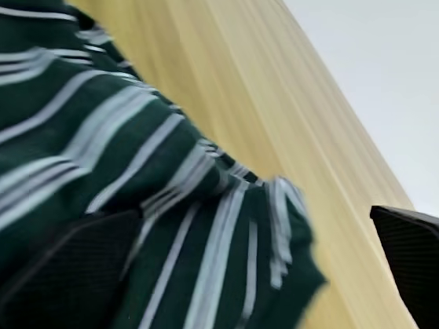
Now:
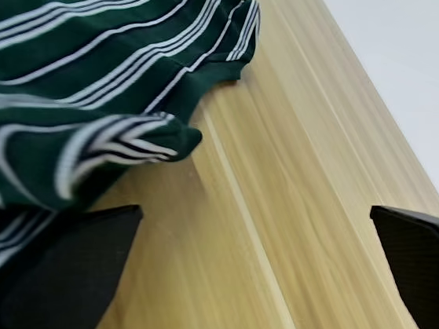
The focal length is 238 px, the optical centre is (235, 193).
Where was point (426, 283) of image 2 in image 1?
on the gripper
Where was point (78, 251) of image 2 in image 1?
on the gripper
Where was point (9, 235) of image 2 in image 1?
on the gripper
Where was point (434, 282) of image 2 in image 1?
on the gripper
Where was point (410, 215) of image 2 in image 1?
on the gripper
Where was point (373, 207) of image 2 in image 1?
on the gripper
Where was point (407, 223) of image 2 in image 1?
on the gripper
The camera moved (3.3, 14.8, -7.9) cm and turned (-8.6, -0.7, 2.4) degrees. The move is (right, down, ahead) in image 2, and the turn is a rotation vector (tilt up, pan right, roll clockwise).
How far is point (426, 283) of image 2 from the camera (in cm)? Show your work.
Match in image 1: it moves with the camera, so can't triangulate
Depth ≈ 6.6 cm
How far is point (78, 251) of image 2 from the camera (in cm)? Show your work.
Match in image 1: it moves with the camera, so can't triangulate
Depth ≈ 6.3 cm
